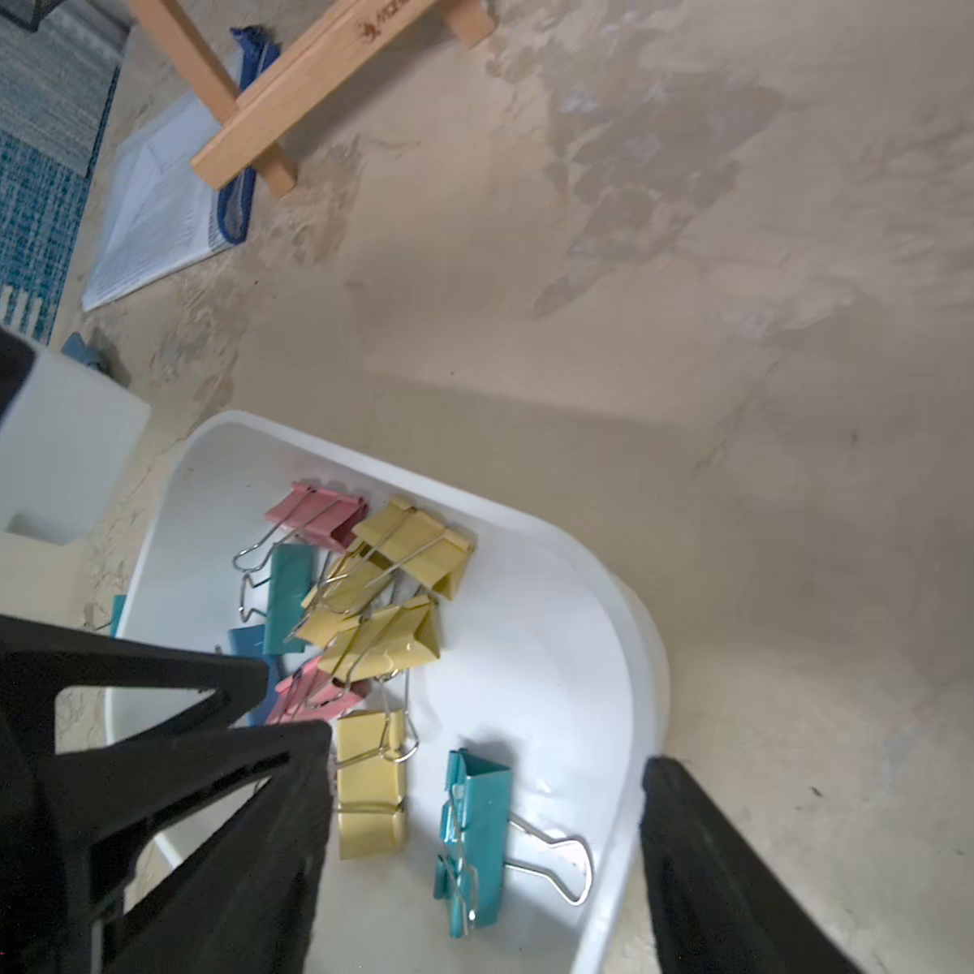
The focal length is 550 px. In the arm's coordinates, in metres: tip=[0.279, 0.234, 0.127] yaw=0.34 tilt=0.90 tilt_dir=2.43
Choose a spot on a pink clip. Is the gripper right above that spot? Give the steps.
Pink clip: at (322, 512)
Going straight down, the gripper lands at: (661, 725)
Offset right in the image ≈ -0.154 m
Offset up in the image ≈ 0.083 m
Image right, in the arm's axes = (cos(yaw), sin(yaw)) = (cos(0.34), sin(0.34)) = (0.943, 0.333)
Image up, in the arm's axes = (-sin(yaw), cos(yaw)) = (-0.333, 0.943)
Move = offset right · image right + offset up · image up = -0.154 · (0.943, 0.333) + 0.083 · (-0.333, 0.943) = (-0.173, 0.027) m
Target = tip + move = (0.279, 0.234) + (-0.173, 0.027) = (0.106, 0.261) m
Distance to move = √((-0.173)² + 0.027²) = 0.175 m
Lined up (within 0.02 m)? 0.175 ≥ 0.02, so no
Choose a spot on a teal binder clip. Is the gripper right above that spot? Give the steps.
Teal binder clip: at (473, 820)
Going straight down, the gripper lands at: (661, 725)
Offset right in the image ≈ -0.068 m
Offset up in the image ≈ -0.034 m
Image right, in the arm's axes = (cos(yaw), sin(yaw)) = (cos(0.34), sin(0.34)) = (0.943, 0.333)
Image up, in the arm's axes = (-sin(yaw), cos(yaw)) = (-0.333, 0.943)
Move = offset right · image right + offset up · image up = -0.068 · (0.943, 0.333) + (-0.034) · (-0.333, 0.943) = (-0.053, -0.055) m
Target = tip + move = (0.279, 0.234) + (-0.053, -0.055) = (0.226, 0.179) m
Distance to move = √((-0.053)² + (-0.055)²) = 0.076 m
Lined up (within 0.02 m)? 0.076 ≥ 0.02, so no
